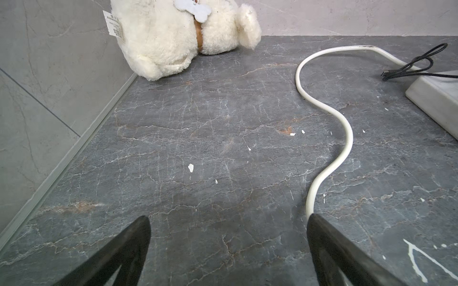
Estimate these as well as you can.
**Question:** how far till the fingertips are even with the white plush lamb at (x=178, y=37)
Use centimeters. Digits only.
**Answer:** 22.0

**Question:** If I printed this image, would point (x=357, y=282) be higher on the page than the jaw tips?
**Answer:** no

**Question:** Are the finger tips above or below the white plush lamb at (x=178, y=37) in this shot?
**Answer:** below

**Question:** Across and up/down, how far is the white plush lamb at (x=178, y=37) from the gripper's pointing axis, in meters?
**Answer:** left by 0.074; up by 0.102

